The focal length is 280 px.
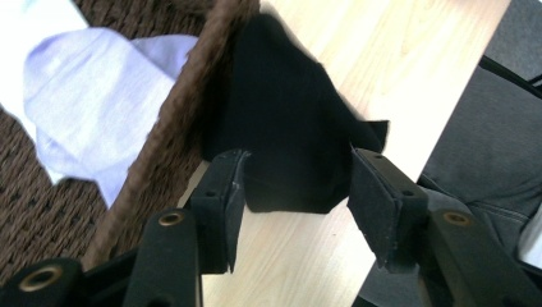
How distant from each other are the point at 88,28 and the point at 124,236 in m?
0.176

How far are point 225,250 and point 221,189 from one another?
0.017 m

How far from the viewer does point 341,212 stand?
9.85 inches

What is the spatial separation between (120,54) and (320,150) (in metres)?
0.162

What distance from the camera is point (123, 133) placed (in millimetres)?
181

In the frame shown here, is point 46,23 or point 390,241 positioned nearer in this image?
point 390,241

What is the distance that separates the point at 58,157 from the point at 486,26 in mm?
389

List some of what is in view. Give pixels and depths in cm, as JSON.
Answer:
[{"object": "black cloth", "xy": [288, 122], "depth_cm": 22.1}]

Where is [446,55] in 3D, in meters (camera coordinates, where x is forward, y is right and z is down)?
(0.265, 0.169, -0.094)

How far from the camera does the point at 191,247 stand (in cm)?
6.0

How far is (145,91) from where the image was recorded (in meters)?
0.186

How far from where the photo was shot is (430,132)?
26.1cm

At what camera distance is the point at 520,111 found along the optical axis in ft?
1.205

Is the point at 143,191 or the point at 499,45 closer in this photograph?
the point at 143,191

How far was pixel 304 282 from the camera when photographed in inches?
9.65

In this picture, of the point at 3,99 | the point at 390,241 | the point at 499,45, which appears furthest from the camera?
the point at 499,45

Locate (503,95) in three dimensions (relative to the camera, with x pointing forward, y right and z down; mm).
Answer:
(372, 313, -79)

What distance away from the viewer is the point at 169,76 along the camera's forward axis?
19.7 cm
